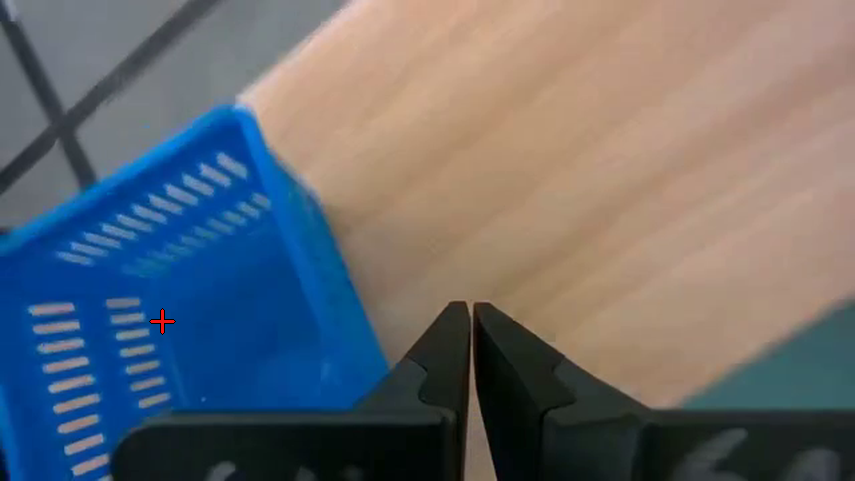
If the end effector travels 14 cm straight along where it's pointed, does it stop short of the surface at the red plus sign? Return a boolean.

False

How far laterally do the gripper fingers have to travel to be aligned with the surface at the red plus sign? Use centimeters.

Left 13 cm

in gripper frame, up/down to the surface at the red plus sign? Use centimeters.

Down 5 cm

